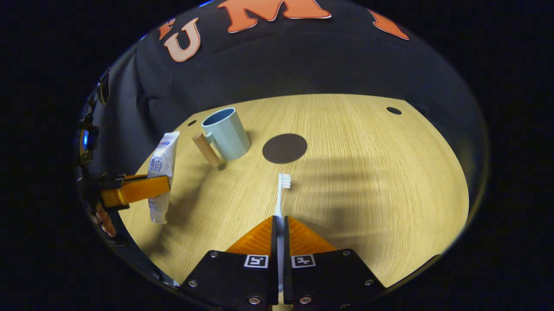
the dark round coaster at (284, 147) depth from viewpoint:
26.6 centimeters
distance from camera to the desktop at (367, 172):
18.7 centimeters
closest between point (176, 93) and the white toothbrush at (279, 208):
The white toothbrush at (279, 208)
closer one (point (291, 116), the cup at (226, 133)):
The cup at (226, 133)
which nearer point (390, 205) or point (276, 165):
Point (390, 205)
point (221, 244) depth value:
15.0 centimeters
